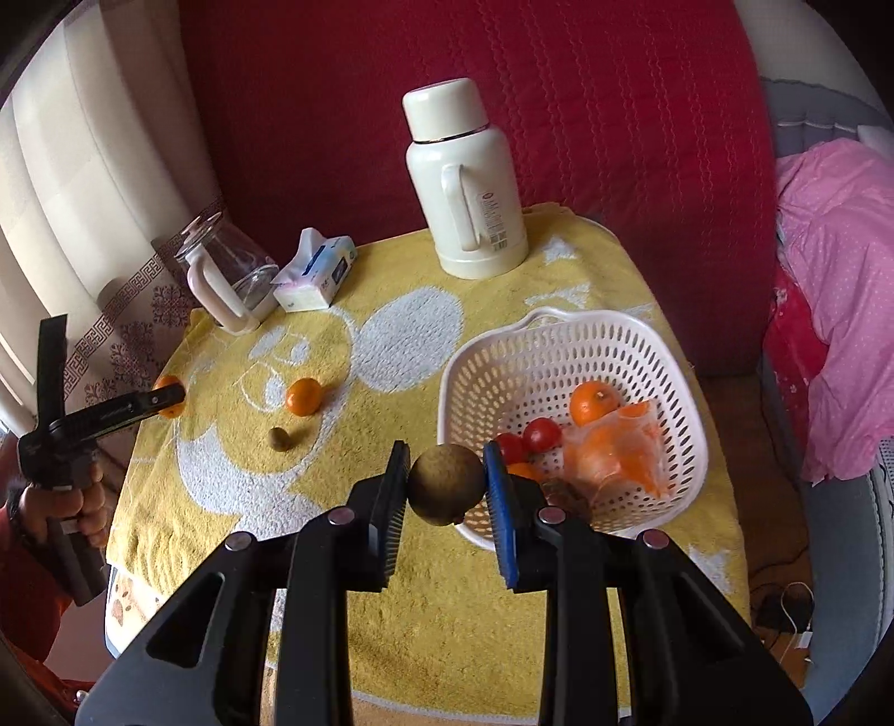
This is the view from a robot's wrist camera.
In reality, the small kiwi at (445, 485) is 2.4 cm wide.
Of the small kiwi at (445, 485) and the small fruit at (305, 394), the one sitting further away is the small fruit.
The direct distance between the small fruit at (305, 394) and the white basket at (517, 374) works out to 21.6 cm.
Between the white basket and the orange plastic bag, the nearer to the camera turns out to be the orange plastic bag.
